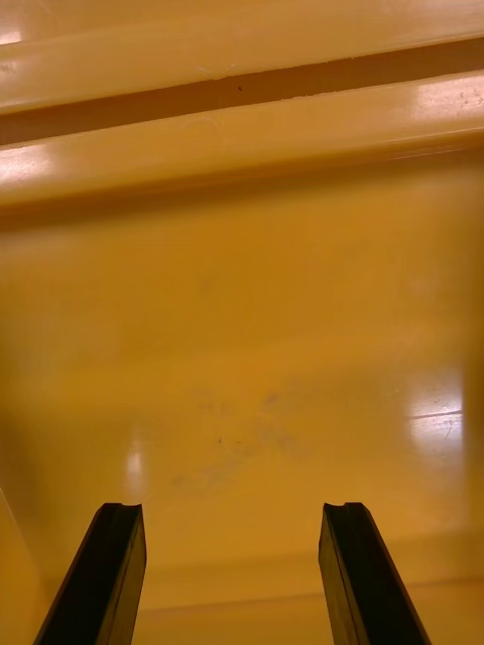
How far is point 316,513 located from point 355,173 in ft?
0.639

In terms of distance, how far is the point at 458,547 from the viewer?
256 mm

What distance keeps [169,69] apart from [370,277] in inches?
5.07

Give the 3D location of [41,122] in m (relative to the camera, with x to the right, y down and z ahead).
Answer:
(-0.056, -0.058, 0.115)

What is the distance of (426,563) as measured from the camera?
260mm

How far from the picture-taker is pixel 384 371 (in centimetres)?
20.9

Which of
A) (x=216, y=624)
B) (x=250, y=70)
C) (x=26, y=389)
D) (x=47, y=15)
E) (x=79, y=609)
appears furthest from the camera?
(x=216, y=624)

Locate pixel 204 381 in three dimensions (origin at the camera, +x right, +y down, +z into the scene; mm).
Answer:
(-15, 31, 208)

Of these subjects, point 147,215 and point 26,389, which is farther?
point 26,389

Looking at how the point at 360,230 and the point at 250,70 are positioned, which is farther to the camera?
the point at 360,230

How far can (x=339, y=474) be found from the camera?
23.2 cm

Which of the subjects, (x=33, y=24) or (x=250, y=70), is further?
(x=33, y=24)

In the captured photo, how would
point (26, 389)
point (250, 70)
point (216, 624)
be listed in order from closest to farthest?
point (250, 70), point (26, 389), point (216, 624)

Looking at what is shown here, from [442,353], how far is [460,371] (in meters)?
0.016

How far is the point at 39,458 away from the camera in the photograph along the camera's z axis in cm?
22.3

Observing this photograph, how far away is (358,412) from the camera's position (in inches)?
8.54

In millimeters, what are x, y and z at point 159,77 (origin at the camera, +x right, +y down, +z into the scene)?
(-19, -64, 103)

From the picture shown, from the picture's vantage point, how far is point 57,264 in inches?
7.29

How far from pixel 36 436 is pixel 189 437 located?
8.4 cm

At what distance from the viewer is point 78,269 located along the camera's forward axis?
18.6 centimetres

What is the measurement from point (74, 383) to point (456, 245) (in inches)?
7.92

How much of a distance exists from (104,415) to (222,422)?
2.51 inches

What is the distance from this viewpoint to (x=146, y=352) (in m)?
0.201
